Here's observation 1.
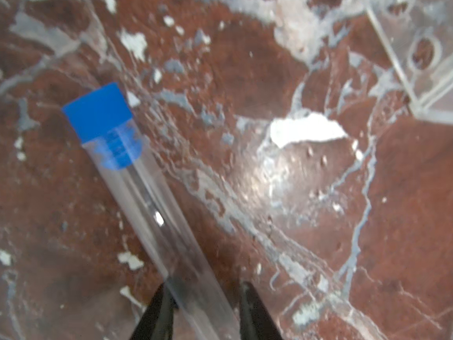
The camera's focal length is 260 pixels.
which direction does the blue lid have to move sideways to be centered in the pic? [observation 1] Right.
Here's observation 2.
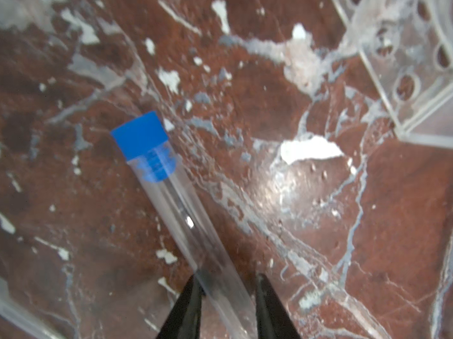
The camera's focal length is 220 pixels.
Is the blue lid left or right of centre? Left.
